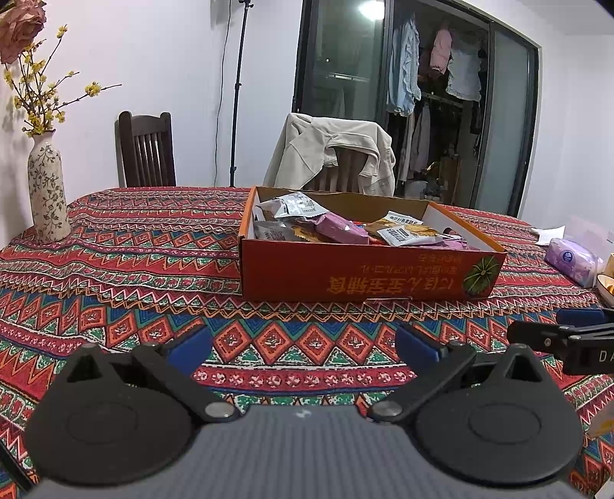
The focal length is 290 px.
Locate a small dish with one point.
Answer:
(603, 286)

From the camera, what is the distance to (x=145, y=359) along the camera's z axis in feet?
0.25

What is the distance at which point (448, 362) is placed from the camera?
7.8 cm

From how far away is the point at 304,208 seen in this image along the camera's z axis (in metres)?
0.32

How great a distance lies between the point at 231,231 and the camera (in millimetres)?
459

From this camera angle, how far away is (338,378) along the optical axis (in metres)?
0.21

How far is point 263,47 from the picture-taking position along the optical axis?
152.1 cm

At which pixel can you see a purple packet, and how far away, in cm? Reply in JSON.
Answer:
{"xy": [340, 228], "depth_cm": 31.9}

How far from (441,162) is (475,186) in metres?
1.60

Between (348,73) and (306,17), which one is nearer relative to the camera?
(306,17)

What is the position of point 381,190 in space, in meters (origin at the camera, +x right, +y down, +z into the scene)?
(0.361, -0.304, 1.287)

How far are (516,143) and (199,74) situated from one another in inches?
108.05

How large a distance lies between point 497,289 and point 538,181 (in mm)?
2724

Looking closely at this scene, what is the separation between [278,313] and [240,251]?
7.1 cm

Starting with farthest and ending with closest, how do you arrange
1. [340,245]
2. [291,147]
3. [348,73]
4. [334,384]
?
[348,73] > [291,147] > [340,245] > [334,384]

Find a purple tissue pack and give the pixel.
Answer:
(572, 261)

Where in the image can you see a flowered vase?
[48, 192]

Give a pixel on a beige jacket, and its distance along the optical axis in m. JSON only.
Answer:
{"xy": [330, 155], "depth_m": 1.226}

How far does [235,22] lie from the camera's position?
1355 mm

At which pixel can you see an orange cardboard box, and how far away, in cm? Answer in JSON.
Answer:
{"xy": [365, 275], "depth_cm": 28.8}

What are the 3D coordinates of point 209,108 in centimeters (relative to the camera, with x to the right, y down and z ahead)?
(-57.0, -88.7, 150.3)

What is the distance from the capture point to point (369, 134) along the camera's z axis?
3.923ft
